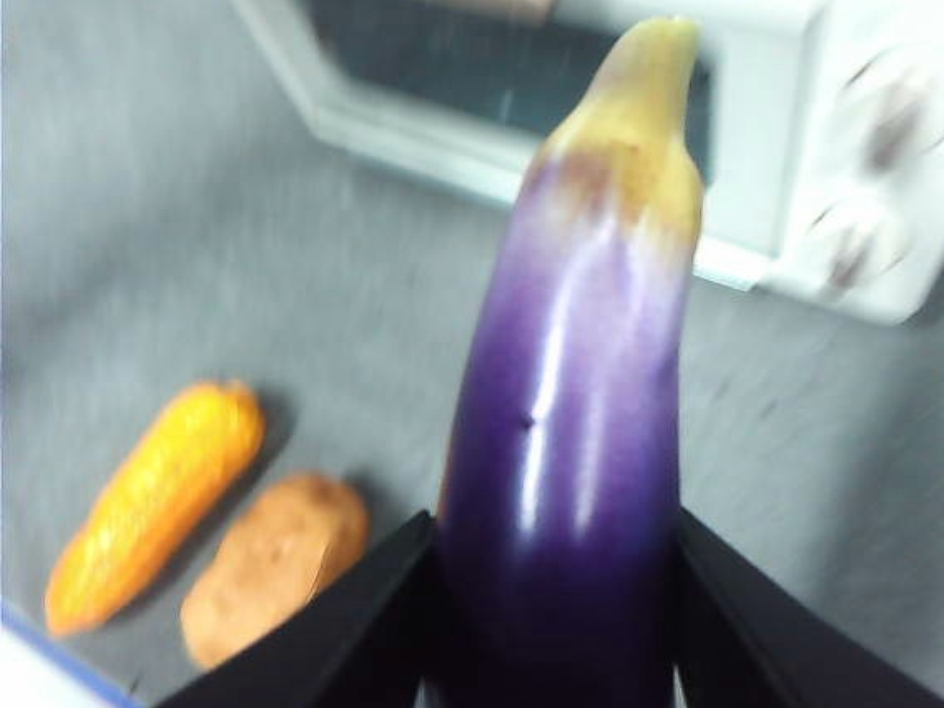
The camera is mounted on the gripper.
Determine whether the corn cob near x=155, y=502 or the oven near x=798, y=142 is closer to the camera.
The oven is closest.
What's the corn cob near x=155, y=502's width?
The corn cob near x=155, y=502: about 4.6 centimeters.
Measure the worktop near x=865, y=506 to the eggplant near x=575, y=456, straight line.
Just about 29.5 centimeters.
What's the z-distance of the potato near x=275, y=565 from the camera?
It's roughly 32.5 centimeters from the lens.
